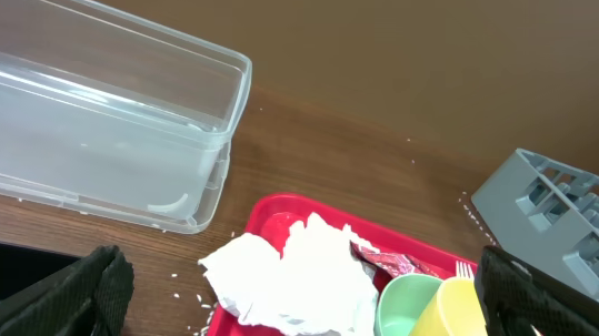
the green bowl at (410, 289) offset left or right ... right by 89 mm
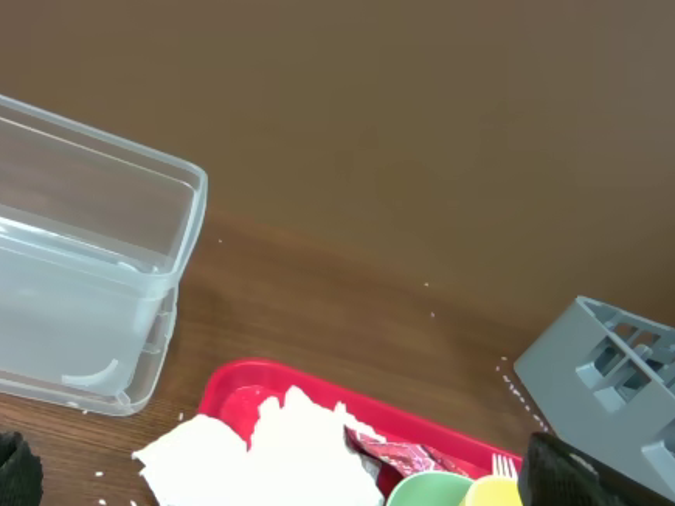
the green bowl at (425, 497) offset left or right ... right by 87 mm
